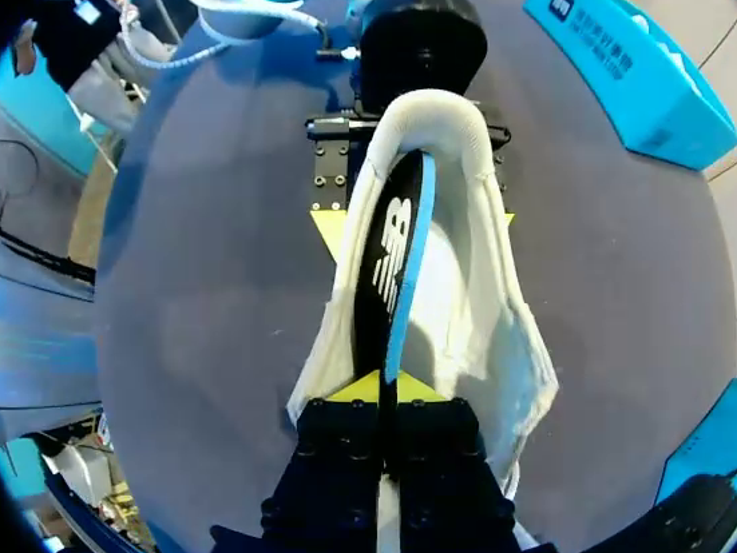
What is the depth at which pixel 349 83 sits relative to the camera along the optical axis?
0.232 meters

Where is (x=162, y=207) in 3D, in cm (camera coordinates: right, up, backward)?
(-20.3, 6.5, -21.5)

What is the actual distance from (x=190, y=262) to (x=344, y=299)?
16.9cm

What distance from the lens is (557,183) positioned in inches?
8.00

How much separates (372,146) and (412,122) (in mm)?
19

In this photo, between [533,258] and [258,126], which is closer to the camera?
[533,258]

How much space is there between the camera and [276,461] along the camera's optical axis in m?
0.170

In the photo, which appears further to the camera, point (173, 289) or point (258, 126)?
point (258, 126)

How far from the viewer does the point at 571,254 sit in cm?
19.1

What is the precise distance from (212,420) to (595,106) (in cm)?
53.9

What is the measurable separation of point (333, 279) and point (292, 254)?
0.037 m

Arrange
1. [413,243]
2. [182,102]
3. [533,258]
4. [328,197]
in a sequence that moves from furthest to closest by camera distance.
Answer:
[182,102]
[533,258]
[328,197]
[413,243]

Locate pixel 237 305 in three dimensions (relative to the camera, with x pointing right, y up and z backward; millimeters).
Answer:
(-98, -22, -194)

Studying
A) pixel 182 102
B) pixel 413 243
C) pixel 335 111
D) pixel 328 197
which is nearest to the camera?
pixel 413 243

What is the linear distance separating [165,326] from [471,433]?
238 mm

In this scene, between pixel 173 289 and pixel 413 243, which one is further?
pixel 173 289

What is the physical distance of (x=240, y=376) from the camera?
0.184 meters

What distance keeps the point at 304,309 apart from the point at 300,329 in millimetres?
14

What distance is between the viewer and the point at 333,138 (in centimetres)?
15.7

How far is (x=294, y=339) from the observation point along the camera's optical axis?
0.616ft

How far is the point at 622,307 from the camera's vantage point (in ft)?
0.585

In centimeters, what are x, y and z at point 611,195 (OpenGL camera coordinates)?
(24.8, 8.2, -20.0)

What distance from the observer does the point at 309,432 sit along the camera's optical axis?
0.251 ft
